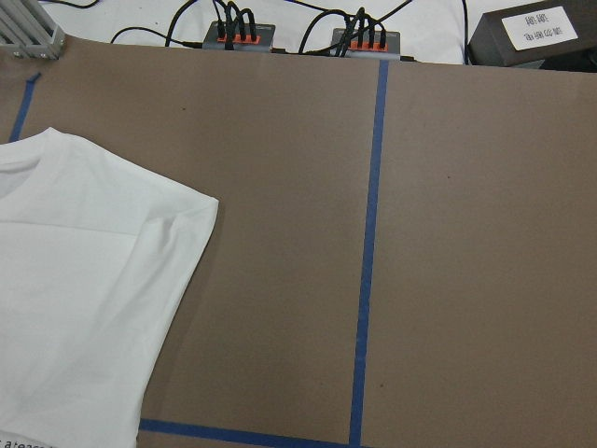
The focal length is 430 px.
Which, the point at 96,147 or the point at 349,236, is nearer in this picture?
the point at 349,236

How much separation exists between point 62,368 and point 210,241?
0.592 feet

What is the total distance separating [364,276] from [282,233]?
92mm

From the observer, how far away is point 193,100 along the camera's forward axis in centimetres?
48.3

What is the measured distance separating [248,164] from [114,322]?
20.5 centimetres

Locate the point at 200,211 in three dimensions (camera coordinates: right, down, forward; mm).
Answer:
(-102, -12, 443)

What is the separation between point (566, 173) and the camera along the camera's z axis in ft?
1.440

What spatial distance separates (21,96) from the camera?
494 millimetres

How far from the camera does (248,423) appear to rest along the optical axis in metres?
0.386

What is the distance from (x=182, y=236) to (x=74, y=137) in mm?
170

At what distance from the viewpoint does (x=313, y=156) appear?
17.99 inches

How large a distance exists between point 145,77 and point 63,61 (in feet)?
0.340

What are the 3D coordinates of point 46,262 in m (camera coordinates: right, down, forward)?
(-0.256, 0.041, 0.436)

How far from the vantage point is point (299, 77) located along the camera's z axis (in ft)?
1.589

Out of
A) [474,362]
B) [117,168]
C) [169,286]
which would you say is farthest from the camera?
[117,168]

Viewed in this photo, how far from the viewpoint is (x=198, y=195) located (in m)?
0.449

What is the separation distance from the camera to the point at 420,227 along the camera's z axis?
0.430 metres

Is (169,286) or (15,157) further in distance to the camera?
(15,157)

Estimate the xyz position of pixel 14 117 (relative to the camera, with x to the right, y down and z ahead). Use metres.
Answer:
(-0.323, -0.120, 0.487)

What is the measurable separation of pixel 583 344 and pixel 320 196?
11.02 inches

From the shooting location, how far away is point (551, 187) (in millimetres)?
436

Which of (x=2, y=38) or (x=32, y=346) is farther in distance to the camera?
(x=2, y=38)

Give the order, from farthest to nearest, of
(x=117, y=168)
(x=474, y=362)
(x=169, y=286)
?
(x=117, y=168), (x=169, y=286), (x=474, y=362)
